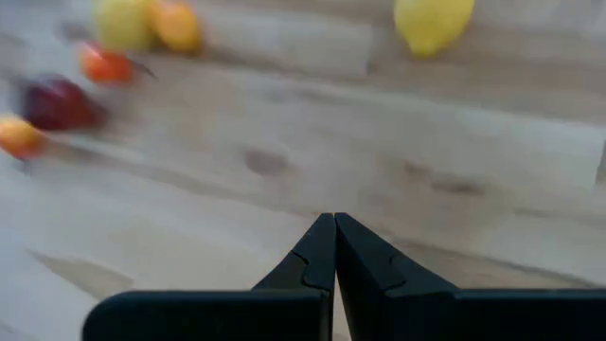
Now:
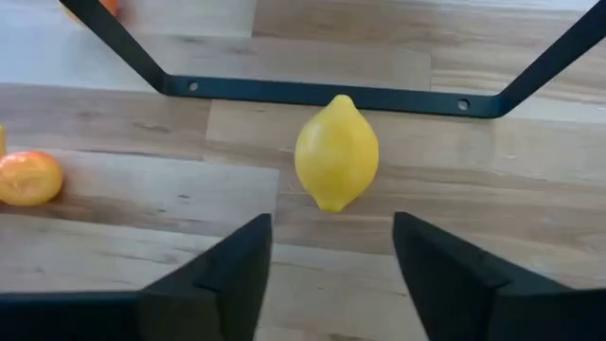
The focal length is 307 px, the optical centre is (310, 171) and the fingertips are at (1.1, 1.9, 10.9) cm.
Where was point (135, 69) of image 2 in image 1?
out of view
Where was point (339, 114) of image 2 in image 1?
out of view
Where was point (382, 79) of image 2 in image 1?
out of view
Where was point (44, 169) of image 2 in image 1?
[187, 20]
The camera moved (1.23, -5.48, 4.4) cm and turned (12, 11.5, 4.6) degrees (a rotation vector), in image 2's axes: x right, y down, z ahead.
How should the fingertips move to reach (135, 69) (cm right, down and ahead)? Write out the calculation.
In image 1: out of view, so can't triangulate
Depth by eye ~ 17.2 cm
Right of the camera = (x - centre x) * depth / focal length = (135 - 310) * 17.2 / 307 = -9.8 cm
Down from the camera = (y - centre y) * depth / focal length = (69 - 171) * 17.2 / 307 = -5.7 cm
From the fingertips = (right, down, depth) - fingertips = (-9.8, -5.7, 17.2) - (1.1, 1.9, 10.9) = (-10.9, -7.6, 6.3) cm
If I closed now, would that point be between the fingertips? no
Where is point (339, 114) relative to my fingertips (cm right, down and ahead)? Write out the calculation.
In image 1: out of view, so can't triangulate
Depth by eye ~ 15.2 cm
Right of the camera = (x - centre x) * depth / focal length = (339 - 310) * 15.2 / 307 = 1.4 cm
Down from the camera = (y - centre y) * depth / focal length = (114 - 171) * 15.2 / 307 = -2.8 cm
From the fingertips = (right, down, depth) - fingertips = (1.4, -2.8, 15.2) - (1.1, 1.9, 10.9) = (0.3, -4.7, 4.3) cm
If I closed now, would that point be between the fingertips? no
